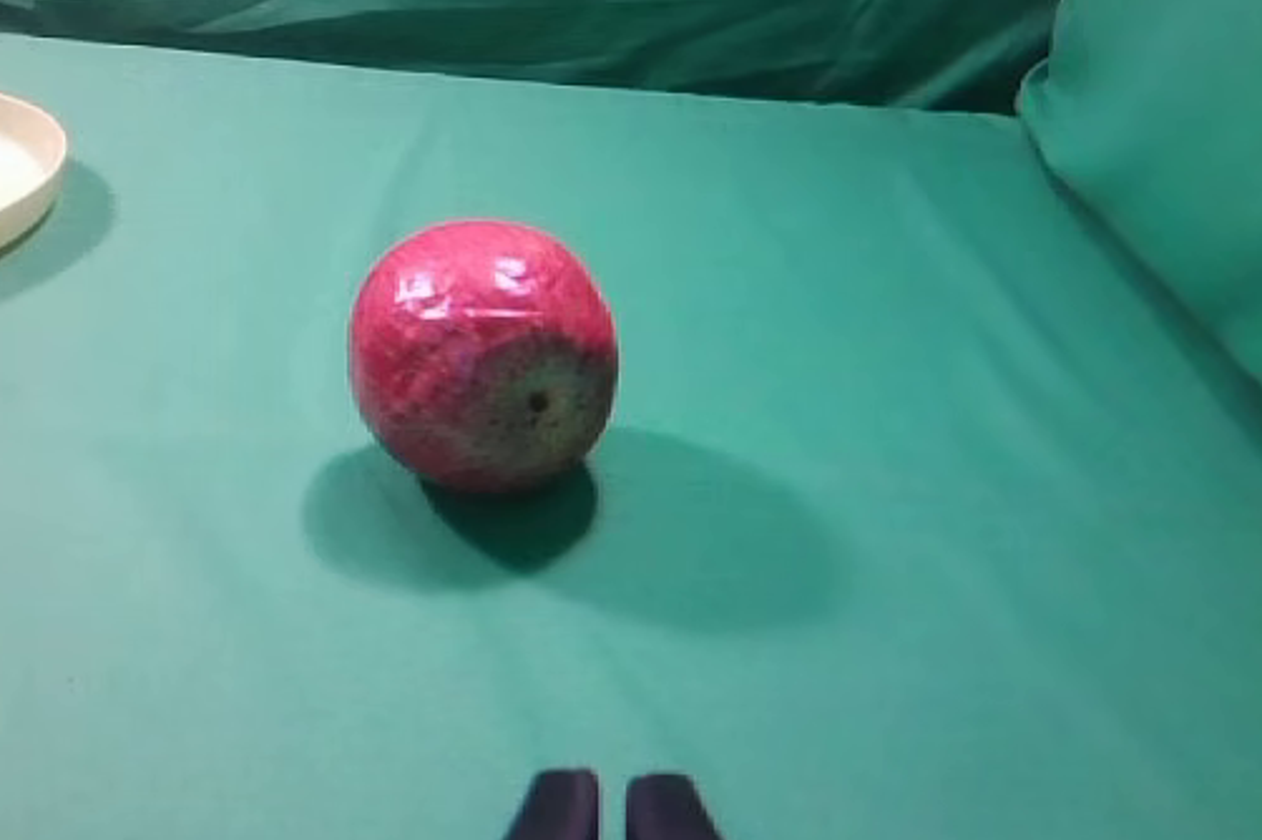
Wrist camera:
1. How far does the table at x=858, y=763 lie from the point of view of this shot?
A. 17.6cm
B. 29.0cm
B. 29.0cm
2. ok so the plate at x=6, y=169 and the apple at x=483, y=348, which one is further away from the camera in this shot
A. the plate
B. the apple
A. the plate
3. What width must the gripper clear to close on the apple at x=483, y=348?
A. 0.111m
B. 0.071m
B. 0.071m
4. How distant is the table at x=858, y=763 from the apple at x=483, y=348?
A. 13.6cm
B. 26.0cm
A. 13.6cm
